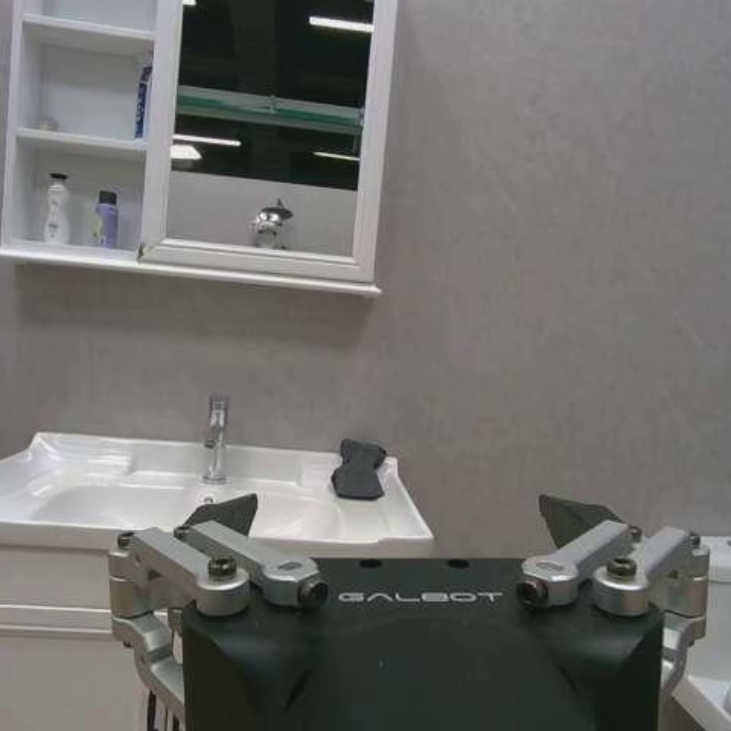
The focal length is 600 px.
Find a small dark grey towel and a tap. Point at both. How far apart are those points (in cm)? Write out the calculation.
Small dark grey towel: pixel (355, 480), depth ≈ 126.1 cm
Tap: pixel (213, 475), depth ≈ 127.2 cm
Offset in the image plane ≈ 30.3 cm
Depth offset = 127.2 − 126.1 = 1.1 cm
Total distance = √(offset in the image plane² + depth offset²) = √(30.3² + 1.1²) = 30.3 cm
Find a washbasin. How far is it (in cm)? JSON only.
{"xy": [70, 491], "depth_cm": 115.0}
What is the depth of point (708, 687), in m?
1.279
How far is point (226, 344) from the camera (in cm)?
133.1
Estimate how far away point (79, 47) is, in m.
1.239
